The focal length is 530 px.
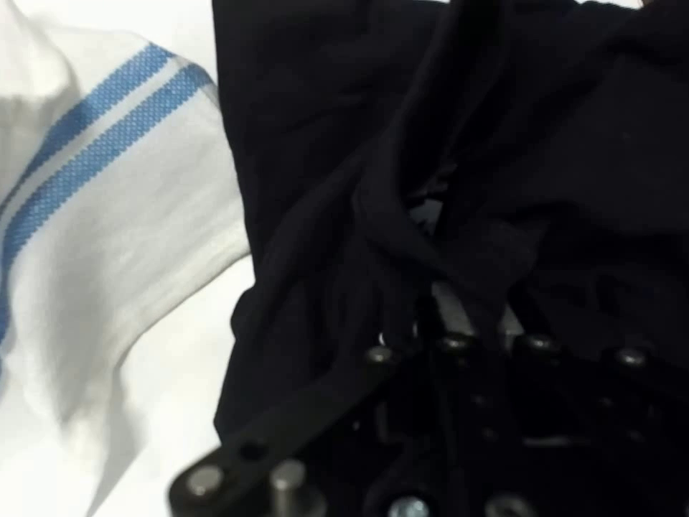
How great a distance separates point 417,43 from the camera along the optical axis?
219 millimetres

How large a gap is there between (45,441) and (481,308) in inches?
8.40

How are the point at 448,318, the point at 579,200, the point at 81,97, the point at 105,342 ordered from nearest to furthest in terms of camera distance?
the point at 448,318, the point at 579,200, the point at 81,97, the point at 105,342

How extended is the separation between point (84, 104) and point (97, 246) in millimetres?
57

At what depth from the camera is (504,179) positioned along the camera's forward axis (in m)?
0.18

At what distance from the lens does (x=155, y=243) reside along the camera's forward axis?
0.24 m

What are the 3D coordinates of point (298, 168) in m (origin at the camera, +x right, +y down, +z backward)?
(-0.020, -0.039, -0.227)

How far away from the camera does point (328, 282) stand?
0.23 m

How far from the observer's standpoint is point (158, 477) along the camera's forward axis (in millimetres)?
251

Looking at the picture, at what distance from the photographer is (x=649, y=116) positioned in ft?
0.57

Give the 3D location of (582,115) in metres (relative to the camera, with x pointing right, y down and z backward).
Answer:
(0.082, -0.050, -0.179)

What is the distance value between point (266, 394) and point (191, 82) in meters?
0.14

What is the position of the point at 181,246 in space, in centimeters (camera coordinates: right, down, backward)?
(-7.5, -0.5, -24.6)

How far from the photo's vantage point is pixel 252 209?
23.1cm

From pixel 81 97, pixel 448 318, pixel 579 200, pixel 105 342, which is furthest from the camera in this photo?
pixel 105 342

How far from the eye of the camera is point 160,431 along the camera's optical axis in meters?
0.25

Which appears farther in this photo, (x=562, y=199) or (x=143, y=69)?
(x=143, y=69)

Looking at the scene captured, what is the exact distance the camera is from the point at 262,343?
226mm

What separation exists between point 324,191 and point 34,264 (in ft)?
0.38

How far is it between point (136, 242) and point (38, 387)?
69 mm

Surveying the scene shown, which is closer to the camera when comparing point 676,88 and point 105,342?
point 676,88

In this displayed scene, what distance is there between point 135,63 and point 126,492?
0.629 ft

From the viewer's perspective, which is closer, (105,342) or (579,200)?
(579,200)
